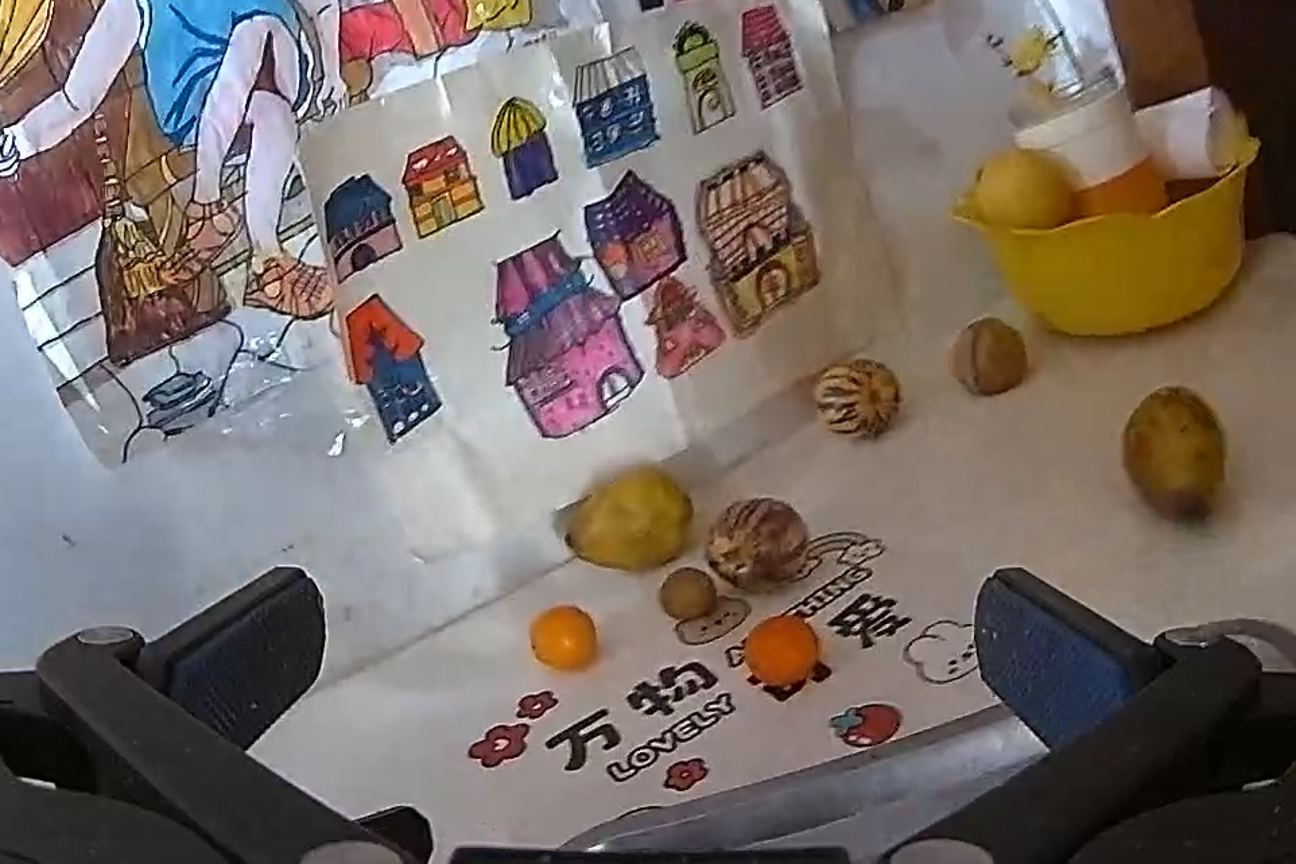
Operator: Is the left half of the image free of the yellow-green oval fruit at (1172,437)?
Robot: Yes
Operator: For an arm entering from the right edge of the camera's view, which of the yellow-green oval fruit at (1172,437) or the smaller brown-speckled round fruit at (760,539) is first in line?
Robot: The yellow-green oval fruit
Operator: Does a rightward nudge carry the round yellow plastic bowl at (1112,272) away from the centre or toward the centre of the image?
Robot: Away from the centre
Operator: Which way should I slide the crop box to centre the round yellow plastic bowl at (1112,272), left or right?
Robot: Right
